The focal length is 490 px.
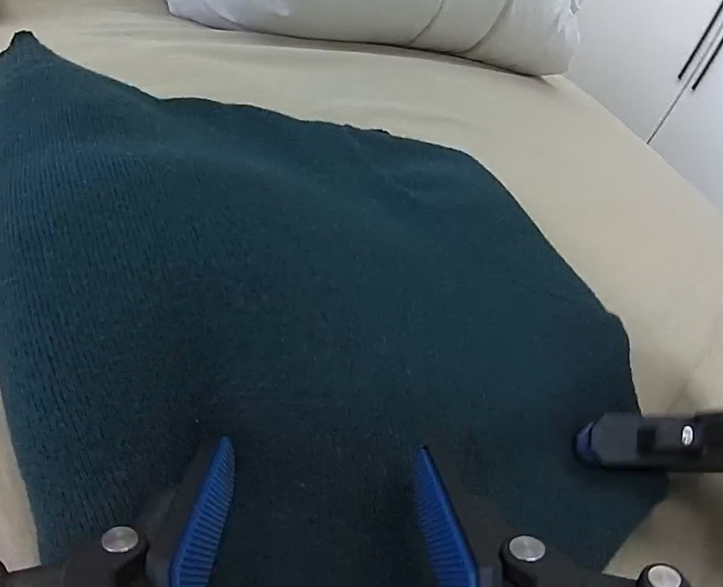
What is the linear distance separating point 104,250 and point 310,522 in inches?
3.80

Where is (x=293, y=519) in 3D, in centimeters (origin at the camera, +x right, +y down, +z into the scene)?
(-1.8, 6.0, 11.9)

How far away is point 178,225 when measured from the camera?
142 millimetres

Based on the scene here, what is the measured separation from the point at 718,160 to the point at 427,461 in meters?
1.665

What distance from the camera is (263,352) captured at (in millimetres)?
138

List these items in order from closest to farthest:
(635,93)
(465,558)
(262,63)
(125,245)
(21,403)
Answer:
1. (465,558)
2. (21,403)
3. (125,245)
4. (262,63)
5. (635,93)

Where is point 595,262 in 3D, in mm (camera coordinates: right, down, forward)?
(168, -24, 322)

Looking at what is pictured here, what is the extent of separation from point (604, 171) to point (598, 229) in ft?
0.602

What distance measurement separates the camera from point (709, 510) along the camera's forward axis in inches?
7.83

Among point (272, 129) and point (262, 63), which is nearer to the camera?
point (272, 129)

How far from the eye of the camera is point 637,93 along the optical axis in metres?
1.352

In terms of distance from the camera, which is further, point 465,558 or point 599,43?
point 599,43

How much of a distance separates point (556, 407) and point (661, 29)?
1661 mm

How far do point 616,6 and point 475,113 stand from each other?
4.681 feet

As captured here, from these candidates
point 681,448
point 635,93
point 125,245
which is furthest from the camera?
point 635,93

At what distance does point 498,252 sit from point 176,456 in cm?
18.5

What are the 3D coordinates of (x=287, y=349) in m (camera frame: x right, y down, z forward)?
(-0.022, 0.016, 0.143)

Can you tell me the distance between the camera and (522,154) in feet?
1.337

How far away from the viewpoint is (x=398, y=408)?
154mm

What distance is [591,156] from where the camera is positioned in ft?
1.715

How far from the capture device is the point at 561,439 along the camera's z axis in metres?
0.182

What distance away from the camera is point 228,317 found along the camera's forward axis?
0.137m

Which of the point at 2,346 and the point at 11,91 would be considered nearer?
the point at 2,346
